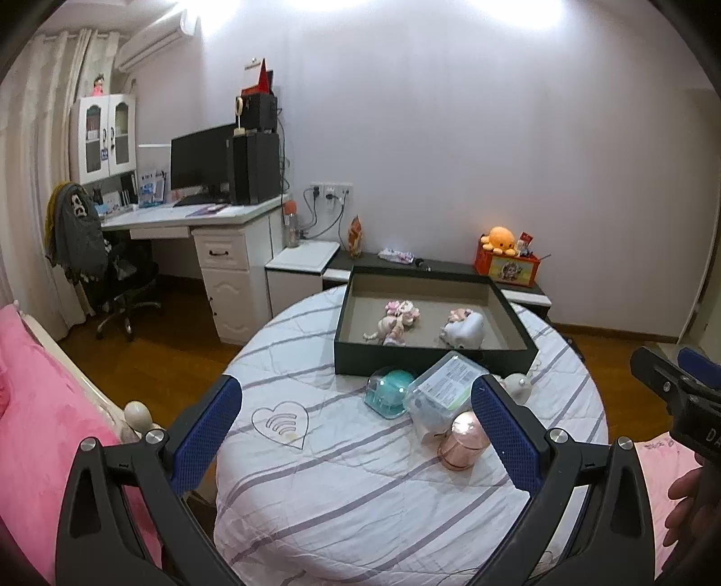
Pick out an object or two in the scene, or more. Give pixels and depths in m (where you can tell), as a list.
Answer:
- round table (360,486): 0.220 m
- teal clear case (387,390)
- clear plastic box (442,387)
- monitor (201,159): 1.342 m
- pink round jar (464,443): 0.216 m
- pink bed (35,405)

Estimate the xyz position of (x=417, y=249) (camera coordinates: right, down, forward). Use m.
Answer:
(0.368, -0.276, 1.563)

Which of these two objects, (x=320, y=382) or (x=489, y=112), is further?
(x=489, y=112)

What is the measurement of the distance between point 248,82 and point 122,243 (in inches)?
47.35

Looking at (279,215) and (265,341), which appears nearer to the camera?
(265,341)

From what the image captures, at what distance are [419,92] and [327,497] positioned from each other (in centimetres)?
161.2

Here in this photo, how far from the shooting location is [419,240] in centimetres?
153.7

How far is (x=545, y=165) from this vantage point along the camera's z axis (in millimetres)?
1169

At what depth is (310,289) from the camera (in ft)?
4.497

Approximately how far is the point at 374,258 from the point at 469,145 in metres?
0.833

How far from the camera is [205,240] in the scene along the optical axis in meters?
1.152

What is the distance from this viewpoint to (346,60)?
1.102 metres

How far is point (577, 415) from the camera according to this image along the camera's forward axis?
263 millimetres

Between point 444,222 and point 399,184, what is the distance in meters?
0.333

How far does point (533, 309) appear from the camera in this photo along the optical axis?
119.7 centimetres

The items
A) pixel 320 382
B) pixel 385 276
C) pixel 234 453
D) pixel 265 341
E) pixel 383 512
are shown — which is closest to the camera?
pixel 383 512

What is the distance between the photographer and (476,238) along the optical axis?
146.4cm

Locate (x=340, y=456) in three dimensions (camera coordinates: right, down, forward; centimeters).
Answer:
(-1.3, 16.3, 25.0)
